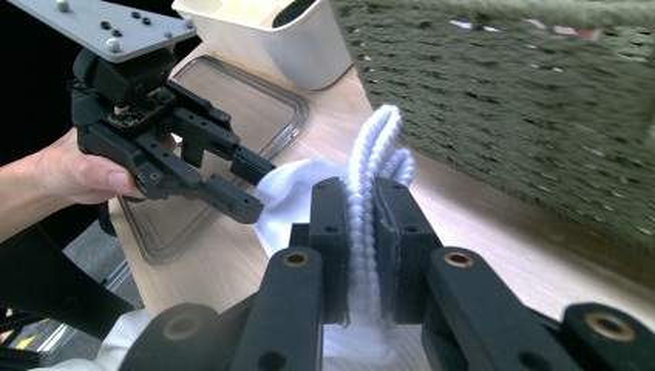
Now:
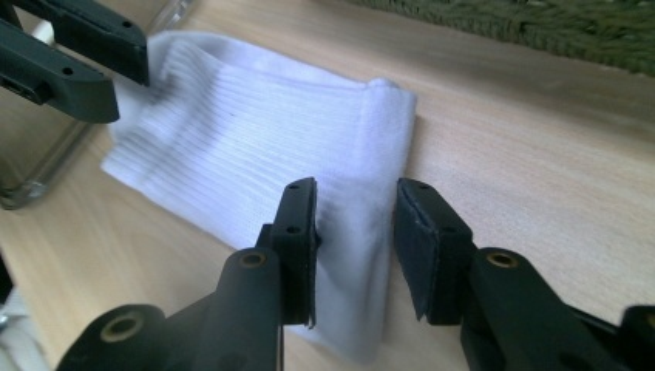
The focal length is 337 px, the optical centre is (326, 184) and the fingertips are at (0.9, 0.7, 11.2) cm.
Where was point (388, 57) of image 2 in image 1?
[444, 197]
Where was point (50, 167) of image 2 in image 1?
[185, 239]
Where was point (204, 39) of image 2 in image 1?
[314, 164]
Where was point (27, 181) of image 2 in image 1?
[167, 247]
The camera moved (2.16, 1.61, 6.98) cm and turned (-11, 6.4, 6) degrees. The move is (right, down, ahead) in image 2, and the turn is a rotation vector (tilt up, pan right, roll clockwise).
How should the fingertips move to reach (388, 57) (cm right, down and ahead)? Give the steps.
Same point in image 1: (444, 197)
Lens distortion: small
With the camera's turn undone = (444, 197) rotated by (11, -6.4, -6) degrees = (402, 122)
Parallax in y = 122 - 57 = 65 px
Pixels from centre = 122 - 184 = -62 px
Depth = (focal length * move down - pixels from centre * move ahead) / parallax = (337 * 1.61 - (-62) * 6.98) / 65 = (542.57 - (-432.76)) / 65 = 975.33 / 65 = 15.0 cm
Right of the camera = (x - centre x) * depth / focal length = (388 - 326) * 15.0 / 337 = 2.8 cm
Down from the camera = (y - centre y) * depth / focal length = (57 - 184) * 15.0 / 337 = -5.7 cm
From the fingertips = (right, down, depth) - fingertips = (2.8, -5.7, 15.0) - (0.9, 0.7, 11.2) = (1.9, -6.4, 3.8) cm
Would the fingertips close on that exact spot? no
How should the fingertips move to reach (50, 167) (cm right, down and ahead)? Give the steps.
Same point in image 1: (185, 239)
Lens distortion: small
With the camera's turn undone = (185, 239) rotated by (11, -6.4, -6) degrees = (145, 192)
Parallax in x = 145 - 50 = 95 px
Pixels from centre = 145 - 326 = -181 px
Depth = (focal length * move right - pixels from centre * move ahead) / parallax = (337 * 2.16 - (-181) * 6.98) / 95 = (727.92 - (-1263.38)) / 95 = 1991.3 / 95 = 21.0 cm
Right of the camera ≈ -17.5 cm
Down from the camera ≈ -1.0 cm
From the fingertips = (right, down, depth) - fingertips = (-17.5, -1.0, 21.0) - (0.9, 0.7, 11.2) = (-18.4, -1.7, 9.8) cm
Would the fingertips close on that exact spot? no
